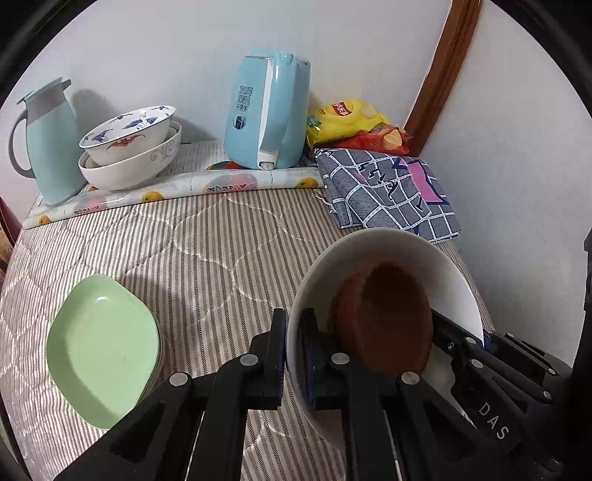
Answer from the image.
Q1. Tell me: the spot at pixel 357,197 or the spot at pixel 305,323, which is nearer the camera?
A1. spot at pixel 305,323

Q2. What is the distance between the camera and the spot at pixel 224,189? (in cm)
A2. 31.9

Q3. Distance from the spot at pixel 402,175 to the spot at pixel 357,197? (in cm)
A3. 14.0

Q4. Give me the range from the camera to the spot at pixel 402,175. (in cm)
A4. 35.8

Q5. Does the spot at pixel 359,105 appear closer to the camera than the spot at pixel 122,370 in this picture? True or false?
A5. false

